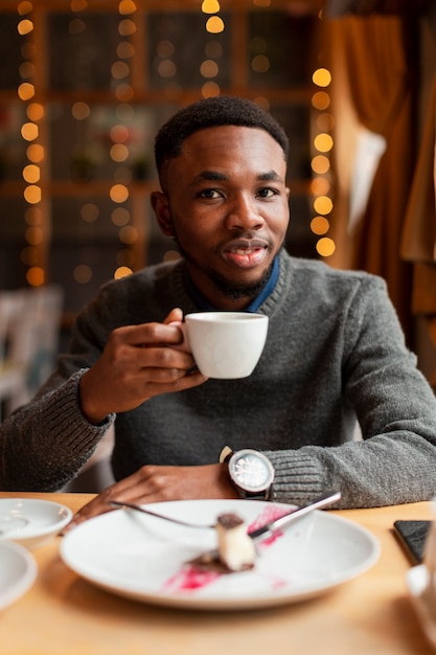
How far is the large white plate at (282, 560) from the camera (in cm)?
77.8
